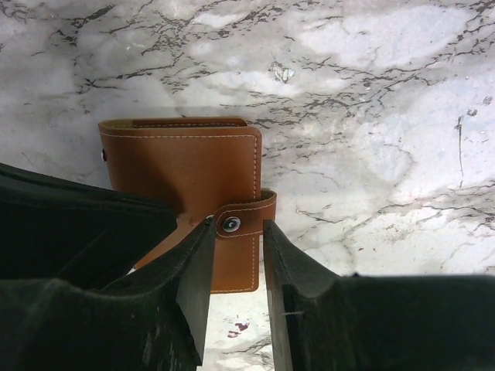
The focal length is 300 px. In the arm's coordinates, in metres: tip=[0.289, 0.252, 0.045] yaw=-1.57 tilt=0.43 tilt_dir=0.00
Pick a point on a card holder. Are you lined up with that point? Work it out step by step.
Card holder: at (198, 164)
Going straight down, the gripper lands at: (238, 217)
Gap right in the image ≈ -0.019 m
Gap up in the image ≈ 0.028 m
Image right, in the arm's axes = (cos(yaw), sin(yaw)) = (cos(-1.57), sin(-1.57)) = (0.001, -1.000)
Image up, in the arm's axes = (-sin(yaw), cos(yaw)) = (1.000, 0.001)
Move = gap right · image right + gap up · image up = -0.019 · (0.001, -1.000) + 0.028 · (1.000, 0.001) = (0.028, 0.019) m
New position = tip + move = (0.289, 0.252) + (0.028, 0.019) = (0.317, 0.271) m
Length of the move = √(0.028² + 0.019²) = 0.034 m
Lined up (within 0.02 m)? 0.034 ≥ 0.02, so no
